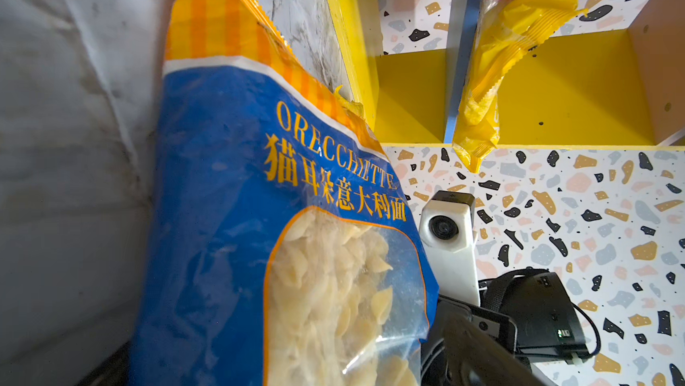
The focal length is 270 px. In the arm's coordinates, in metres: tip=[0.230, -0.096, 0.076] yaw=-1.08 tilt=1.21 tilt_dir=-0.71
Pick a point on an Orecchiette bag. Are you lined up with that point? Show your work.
Orecchiette bag: at (254, 132)
Where the gripper would land if lowered vertically: (162, 298)
Gap right in the image ≈ 0.000 m
Gap up in the image ≈ 0.066 m
Image right, in the arm's axes = (cos(yaw), sin(yaw)) = (cos(-1.08), sin(-1.08)) = (0.471, -0.882)
Image up, in the arm's axes = (-sin(yaw), cos(yaw)) = (0.882, 0.471)
Move = gap right × image right + gap up × image up = 0.000 × (0.471, -0.882) + 0.066 × (0.882, 0.471) = (0.058, 0.031) m
Target = tip + move = (0.230, -0.096) + (0.058, 0.031) = (0.288, -0.065) m
Distance to move = √(0.058² + 0.031²) = 0.066 m
Lined up (within 0.02 m)? 0.066 ≥ 0.02, so no
